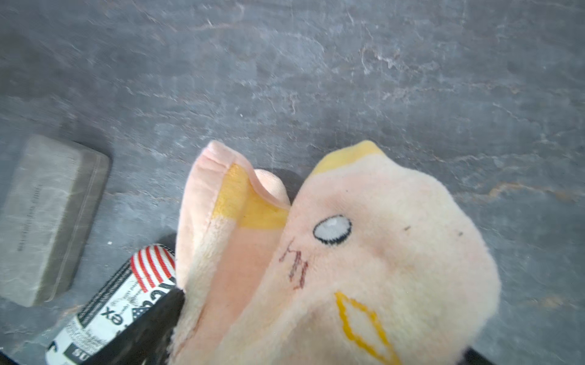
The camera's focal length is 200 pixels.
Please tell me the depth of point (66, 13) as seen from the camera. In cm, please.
around 24.8 cm
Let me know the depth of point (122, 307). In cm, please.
around 19.9 cm
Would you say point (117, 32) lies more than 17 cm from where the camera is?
yes
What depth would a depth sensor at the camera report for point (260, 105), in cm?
around 22.8 cm
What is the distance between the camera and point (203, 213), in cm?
around 10.0 cm
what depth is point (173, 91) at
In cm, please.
around 23.6 cm
